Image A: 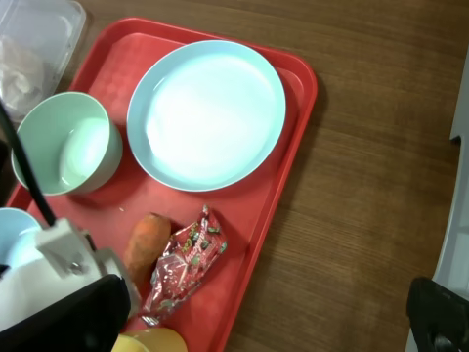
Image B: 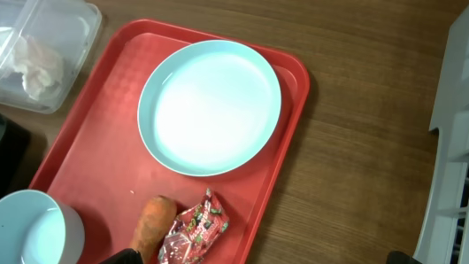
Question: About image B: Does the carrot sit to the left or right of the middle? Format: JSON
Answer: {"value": "left"}

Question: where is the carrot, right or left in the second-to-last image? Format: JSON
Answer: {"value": "left"}

